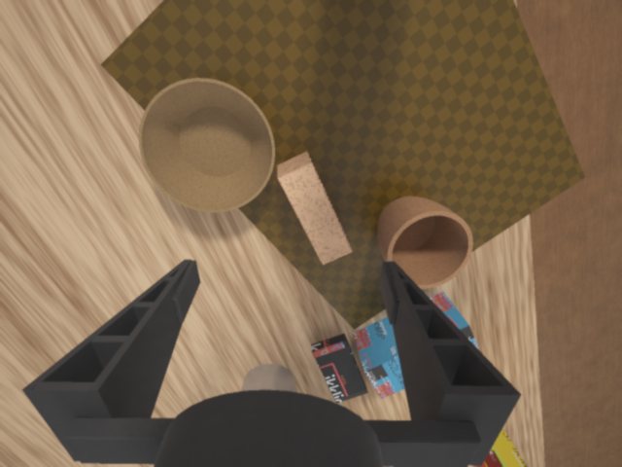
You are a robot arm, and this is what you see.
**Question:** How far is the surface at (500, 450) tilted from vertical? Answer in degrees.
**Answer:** 0

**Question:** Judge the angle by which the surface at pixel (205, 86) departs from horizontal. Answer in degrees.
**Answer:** 65

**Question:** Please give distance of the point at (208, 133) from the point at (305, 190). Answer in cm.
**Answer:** 9.0

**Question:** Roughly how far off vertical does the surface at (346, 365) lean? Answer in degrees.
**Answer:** 90

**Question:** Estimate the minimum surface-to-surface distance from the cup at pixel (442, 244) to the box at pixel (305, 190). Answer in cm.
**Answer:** 2.4

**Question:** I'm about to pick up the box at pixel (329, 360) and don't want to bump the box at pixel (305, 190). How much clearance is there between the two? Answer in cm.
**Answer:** 11.2

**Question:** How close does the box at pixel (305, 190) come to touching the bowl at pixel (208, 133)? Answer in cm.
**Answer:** 0.5

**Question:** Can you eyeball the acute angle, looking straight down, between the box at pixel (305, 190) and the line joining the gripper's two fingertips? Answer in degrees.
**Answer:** 65

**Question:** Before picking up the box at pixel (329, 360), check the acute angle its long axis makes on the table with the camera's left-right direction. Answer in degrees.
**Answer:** 70

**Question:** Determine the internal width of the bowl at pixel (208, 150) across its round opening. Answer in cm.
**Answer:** 8.9

